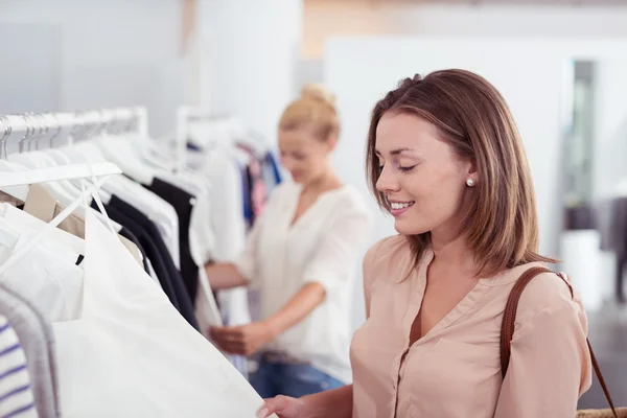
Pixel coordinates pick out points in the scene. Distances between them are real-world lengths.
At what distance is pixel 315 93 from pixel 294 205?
40cm

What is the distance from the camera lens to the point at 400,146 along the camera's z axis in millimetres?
1616

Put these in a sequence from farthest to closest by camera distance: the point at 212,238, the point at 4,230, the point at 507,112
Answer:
the point at 212,238, the point at 507,112, the point at 4,230

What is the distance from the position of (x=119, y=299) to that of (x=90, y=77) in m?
4.22

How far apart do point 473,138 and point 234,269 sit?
150cm

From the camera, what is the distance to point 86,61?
530 centimetres

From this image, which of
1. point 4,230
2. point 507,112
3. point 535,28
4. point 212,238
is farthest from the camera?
point 535,28

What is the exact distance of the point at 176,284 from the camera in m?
1.97

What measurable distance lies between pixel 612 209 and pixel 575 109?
713mm

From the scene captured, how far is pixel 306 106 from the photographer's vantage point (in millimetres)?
2820

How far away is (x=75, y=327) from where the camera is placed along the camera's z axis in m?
1.30

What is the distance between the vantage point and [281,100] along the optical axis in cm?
520

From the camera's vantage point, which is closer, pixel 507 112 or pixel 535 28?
pixel 507 112

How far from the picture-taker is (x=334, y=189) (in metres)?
2.82

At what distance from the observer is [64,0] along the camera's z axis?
5.09 meters

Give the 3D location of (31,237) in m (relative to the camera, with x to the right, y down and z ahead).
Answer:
(-0.47, 0.05, 1.38)

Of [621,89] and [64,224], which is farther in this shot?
[621,89]

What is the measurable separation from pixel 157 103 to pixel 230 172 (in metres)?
2.42

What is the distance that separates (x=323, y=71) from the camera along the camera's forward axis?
5320 mm

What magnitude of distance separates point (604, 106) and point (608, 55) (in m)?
0.34

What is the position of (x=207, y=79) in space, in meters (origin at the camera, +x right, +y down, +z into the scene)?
(-0.58, -0.71, 4.60)

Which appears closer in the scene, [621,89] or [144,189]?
[144,189]

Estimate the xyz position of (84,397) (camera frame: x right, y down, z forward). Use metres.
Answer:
(-0.35, 0.29, 1.28)
